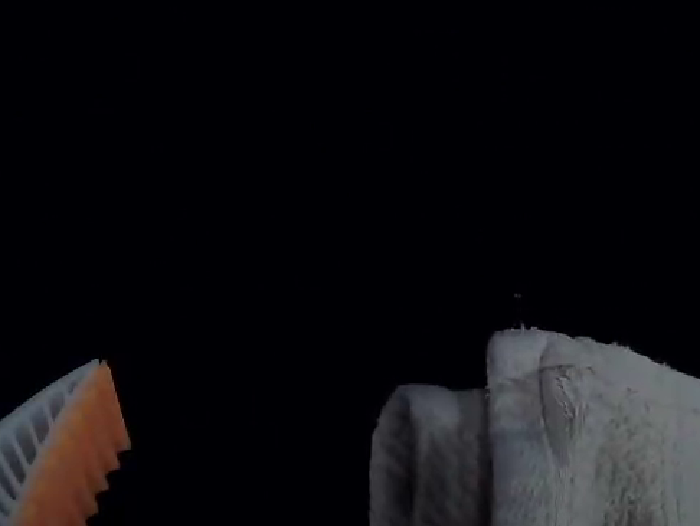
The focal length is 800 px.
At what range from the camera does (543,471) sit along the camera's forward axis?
0.515ft

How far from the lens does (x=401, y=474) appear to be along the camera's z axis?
17.7cm

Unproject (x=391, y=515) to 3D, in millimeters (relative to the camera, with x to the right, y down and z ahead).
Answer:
(9, 58, 176)

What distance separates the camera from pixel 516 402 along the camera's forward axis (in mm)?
161

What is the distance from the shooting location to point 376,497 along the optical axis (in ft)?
0.592

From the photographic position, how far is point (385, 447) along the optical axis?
7.10 inches

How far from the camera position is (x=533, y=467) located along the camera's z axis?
157 mm

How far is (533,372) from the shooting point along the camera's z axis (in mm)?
162

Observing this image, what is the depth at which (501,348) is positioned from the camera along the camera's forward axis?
0.166 m

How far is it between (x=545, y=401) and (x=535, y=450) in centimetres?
1.1

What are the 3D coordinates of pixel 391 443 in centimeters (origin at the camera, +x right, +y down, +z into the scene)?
(0.9, 4.1, 17.9)

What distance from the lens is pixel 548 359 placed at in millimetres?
164

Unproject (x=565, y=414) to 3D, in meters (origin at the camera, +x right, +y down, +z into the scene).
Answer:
(0.045, 0.032, 0.160)
